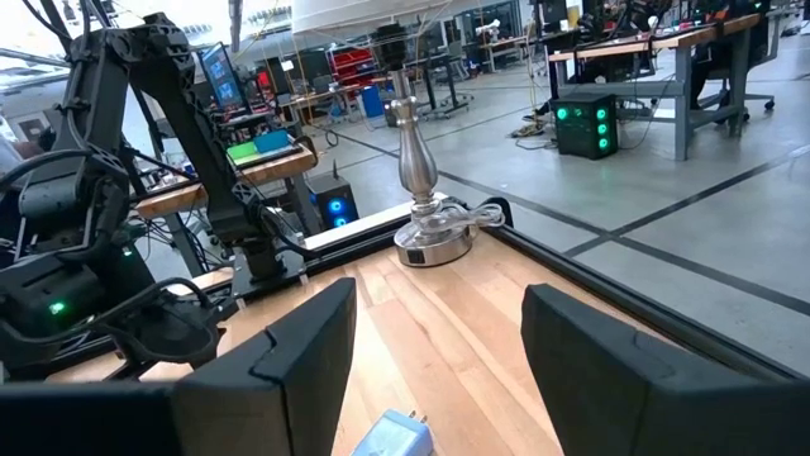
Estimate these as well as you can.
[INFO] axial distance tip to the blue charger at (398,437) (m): 0.154
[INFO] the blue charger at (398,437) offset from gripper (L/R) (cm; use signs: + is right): -1.5
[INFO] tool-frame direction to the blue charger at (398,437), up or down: down
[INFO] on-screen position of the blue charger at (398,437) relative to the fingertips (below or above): below
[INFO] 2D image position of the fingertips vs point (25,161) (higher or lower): lower
